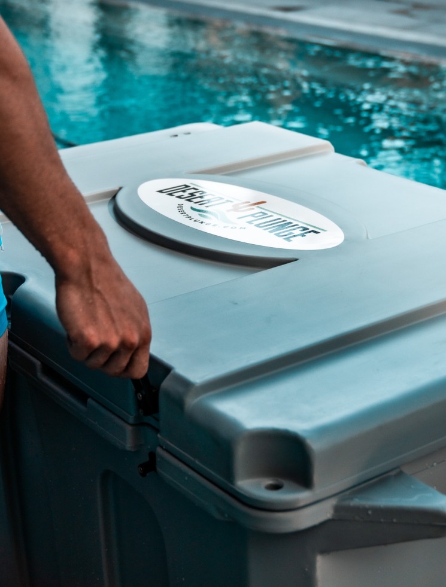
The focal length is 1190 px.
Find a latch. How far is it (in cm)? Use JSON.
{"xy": [146, 397], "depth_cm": 125.1}
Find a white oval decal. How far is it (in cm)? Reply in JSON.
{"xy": [240, 214], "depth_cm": 162.3}
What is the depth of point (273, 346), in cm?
124.2
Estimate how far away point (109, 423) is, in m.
1.314
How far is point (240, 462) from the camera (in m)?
1.153
